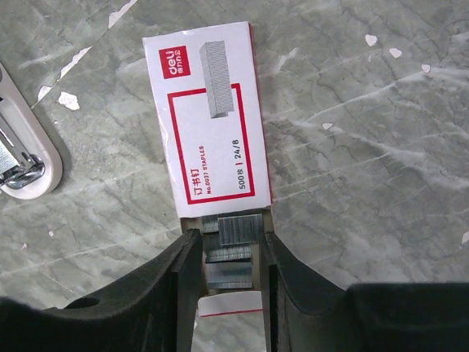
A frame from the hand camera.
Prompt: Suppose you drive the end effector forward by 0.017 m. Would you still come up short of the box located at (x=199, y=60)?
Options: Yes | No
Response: Yes

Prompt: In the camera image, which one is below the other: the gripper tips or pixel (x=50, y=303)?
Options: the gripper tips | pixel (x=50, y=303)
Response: pixel (x=50, y=303)

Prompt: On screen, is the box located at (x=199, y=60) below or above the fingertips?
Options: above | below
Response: above

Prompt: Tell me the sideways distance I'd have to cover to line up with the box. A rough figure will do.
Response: left 0.01 m

